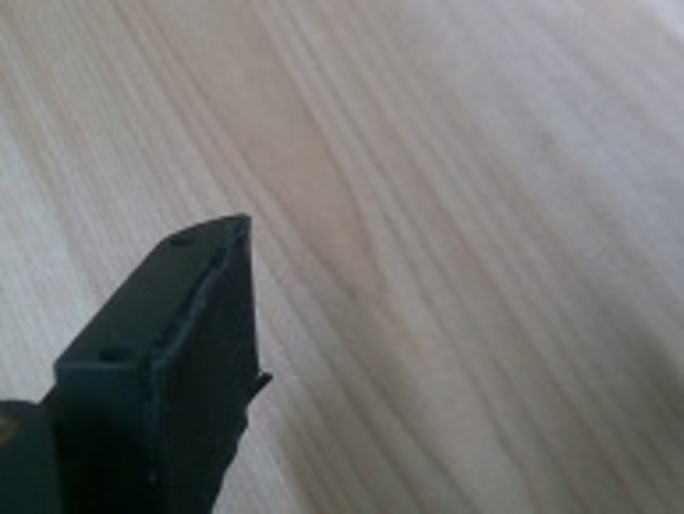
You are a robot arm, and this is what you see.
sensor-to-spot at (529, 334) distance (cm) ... 11
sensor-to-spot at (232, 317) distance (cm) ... 8
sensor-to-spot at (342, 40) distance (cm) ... 14
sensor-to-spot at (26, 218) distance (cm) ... 14
